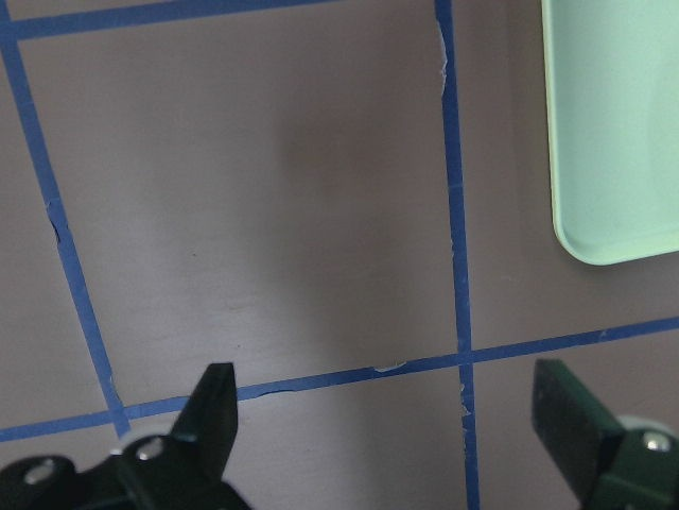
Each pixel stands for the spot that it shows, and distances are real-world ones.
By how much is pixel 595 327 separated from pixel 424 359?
0.405 feet

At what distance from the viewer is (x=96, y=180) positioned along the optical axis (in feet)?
0.956

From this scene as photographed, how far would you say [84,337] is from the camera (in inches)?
12.48

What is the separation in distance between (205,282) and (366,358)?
0.390 feet

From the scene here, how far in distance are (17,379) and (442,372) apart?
28.2 centimetres

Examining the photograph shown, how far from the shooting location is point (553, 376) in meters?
0.131

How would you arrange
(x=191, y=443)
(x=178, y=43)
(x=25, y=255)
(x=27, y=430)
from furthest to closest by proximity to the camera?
(x=27, y=430) > (x=25, y=255) > (x=178, y=43) > (x=191, y=443)

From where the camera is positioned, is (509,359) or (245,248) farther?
(509,359)

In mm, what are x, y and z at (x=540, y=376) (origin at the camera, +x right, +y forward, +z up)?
(54, 138, -34)

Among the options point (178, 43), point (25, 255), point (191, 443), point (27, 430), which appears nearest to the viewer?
point (191, 443)

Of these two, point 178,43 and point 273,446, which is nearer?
point 178,43

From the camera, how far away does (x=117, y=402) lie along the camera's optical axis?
0.331 m

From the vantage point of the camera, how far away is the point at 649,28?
0.297m

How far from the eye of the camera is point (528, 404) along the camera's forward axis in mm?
362

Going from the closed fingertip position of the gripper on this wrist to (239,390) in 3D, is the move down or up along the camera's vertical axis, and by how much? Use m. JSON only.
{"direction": "down", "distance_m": 0.054}

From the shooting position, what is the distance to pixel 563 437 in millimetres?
123

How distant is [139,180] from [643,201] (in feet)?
1.050

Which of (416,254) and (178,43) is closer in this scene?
(178,43)

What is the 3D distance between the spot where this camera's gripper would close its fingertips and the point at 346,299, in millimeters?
168

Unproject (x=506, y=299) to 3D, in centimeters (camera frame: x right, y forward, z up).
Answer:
(10.8, 33.7, -3.1)

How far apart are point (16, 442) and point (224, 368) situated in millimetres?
289

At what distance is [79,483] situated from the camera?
9.6 centimetres

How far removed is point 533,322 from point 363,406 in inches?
5.19

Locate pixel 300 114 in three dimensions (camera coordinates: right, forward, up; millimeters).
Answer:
(-28, 292, 82)

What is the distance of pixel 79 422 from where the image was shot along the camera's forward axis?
332mm

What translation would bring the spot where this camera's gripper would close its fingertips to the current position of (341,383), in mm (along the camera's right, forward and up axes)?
(-16, 183, -51)

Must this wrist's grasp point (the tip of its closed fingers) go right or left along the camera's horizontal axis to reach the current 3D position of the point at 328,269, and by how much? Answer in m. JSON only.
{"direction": "left", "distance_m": 0.024}
